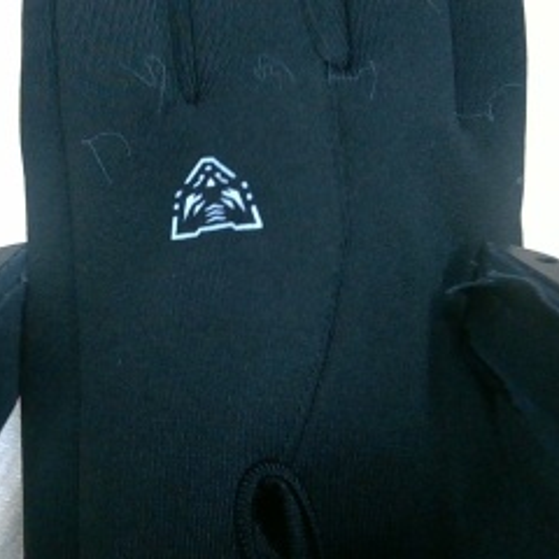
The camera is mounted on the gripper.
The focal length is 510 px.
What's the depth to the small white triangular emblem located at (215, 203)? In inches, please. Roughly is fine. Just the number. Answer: 4
